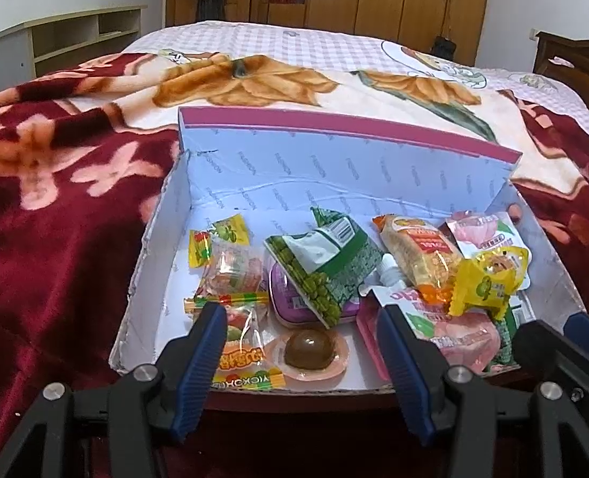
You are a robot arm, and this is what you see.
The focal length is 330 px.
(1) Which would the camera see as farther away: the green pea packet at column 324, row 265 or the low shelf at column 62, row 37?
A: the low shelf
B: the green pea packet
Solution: A
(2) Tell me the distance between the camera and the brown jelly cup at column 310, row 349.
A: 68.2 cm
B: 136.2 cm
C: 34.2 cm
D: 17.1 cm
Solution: D
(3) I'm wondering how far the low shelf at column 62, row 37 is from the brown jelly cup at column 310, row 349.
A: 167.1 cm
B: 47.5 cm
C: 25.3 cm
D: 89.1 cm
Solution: A
